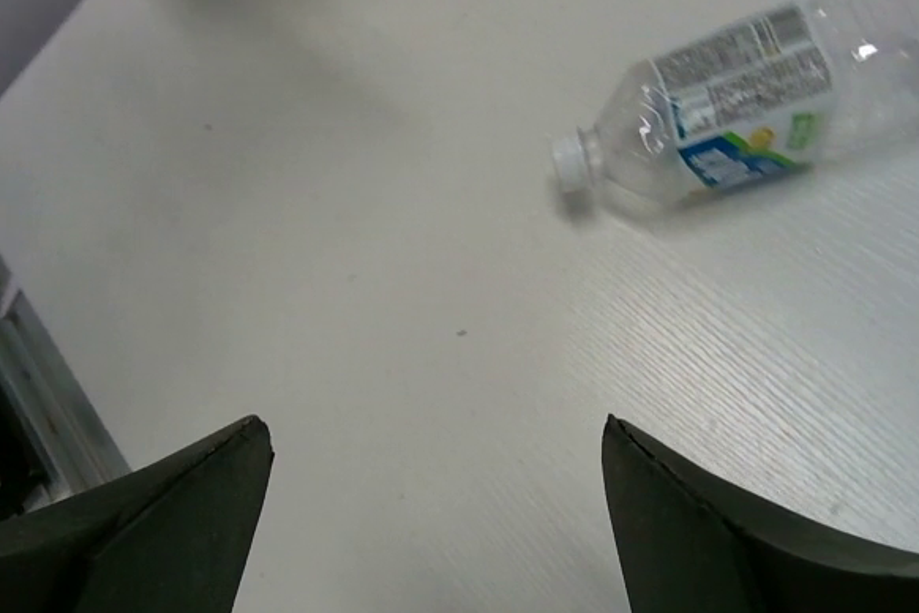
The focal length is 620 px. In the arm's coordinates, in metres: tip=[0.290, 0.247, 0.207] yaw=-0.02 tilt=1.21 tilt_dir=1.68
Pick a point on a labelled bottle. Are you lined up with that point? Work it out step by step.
Labelled bottle: at (796, 86)
Where the gripper would land if lowered straight down: (570, 499)
Gap right in the image ≈ 0.121 m
Gap up in the image ≈ 0.172 m
Image right, in the arm's axes = (cos(yaw), sin(yaw)) = (cos(-0.02), sin(-0.02)) = (1.000, -0.020)
Image up, in the arm's axes = (-sin(yaw), cos(yaw)) = (0.020, 1.000)
Move = gap right × image right + gap up × image up = 0.121 × (1.000, -0.020) + 0.172 × (0.020, 1.000) = (0.124, 0.170) m
New position = tip + move = (0.290, 0.247) + (0.124, 0.170) = (0.414, 0.417) m
Length of the move = √(0.124² + 0.170²) = 0.210 m
Lined up (within 0.02 m)? 0.210 ≥ 0.02, so no
